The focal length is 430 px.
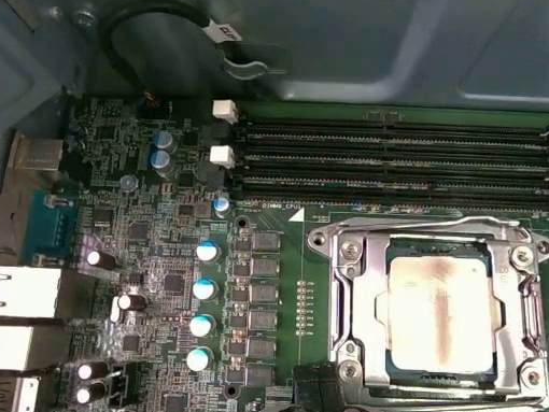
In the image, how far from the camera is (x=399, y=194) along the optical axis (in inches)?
7.03

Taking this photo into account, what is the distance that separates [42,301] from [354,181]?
126 mm

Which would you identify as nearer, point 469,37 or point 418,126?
point 469,37

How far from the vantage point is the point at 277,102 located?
0.193 metres

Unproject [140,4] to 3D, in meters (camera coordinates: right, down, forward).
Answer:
(-0.042, -0.064, 0.138)

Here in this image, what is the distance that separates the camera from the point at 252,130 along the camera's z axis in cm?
18.5

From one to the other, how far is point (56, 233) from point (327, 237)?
109 millimetres

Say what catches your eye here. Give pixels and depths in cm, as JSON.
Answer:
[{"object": "silvery cpu cover", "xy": [355, 302], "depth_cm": 16.4}]

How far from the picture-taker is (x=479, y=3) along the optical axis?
5.21 inches

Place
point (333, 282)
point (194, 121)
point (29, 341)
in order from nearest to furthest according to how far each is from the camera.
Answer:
point (29, 341)
point (333, 282)
point (194, 121)

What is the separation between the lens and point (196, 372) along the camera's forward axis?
0.538 ft

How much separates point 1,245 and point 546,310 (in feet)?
0.687

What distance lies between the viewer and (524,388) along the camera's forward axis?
6.04 inches

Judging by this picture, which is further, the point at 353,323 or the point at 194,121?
the point at 194,121

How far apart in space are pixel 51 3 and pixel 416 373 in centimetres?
17.6

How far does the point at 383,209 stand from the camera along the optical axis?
17.9 cm

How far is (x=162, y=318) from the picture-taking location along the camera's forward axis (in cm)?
17.0

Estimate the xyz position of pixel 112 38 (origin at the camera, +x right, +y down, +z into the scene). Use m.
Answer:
(-0.057, -0.059, 0.154)
